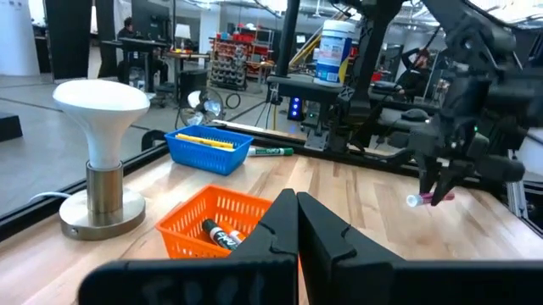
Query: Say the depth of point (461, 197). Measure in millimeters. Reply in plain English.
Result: The camera sees point (461, 197) at a depth of 581 millimeters.
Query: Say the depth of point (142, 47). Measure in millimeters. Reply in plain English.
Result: The camera sees point (142, 47) at a depth of 3671 millimeters.
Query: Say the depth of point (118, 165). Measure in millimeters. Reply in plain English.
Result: The camera sees point (118, 165) at a depth of 341 millimeters.
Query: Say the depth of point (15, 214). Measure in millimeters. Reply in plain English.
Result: The camera sees point (15, 214) at a depth of 321 millimeters.
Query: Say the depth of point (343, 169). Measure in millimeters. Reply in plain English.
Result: The camera sees point (343, 169) at a depth of 646 millimeters.
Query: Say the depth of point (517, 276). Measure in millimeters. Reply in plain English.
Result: The camera sees point (517, 276) at a depth of 37 millimeters.
